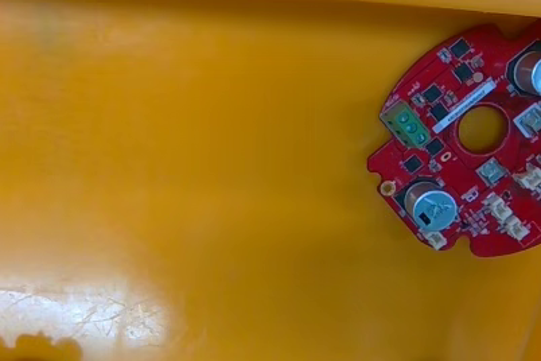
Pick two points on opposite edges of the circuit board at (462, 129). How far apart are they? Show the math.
Physical size: about 8.0 cm
Edges: (462, 34), (462, 235)
Size in pixels = 235 - 34 = 201 px
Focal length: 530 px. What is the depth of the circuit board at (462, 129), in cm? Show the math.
Distance = focal length * physical size / size in pixels = 530 * 8.0 / 201 = 21.1 cm
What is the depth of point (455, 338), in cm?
25.0
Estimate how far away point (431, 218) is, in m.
0.197
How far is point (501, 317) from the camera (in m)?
0.245
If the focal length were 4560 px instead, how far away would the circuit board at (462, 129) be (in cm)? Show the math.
Distance = focal length * physical size / size in pixels = 4560 * 8.0 / 201 = 181.5 cm
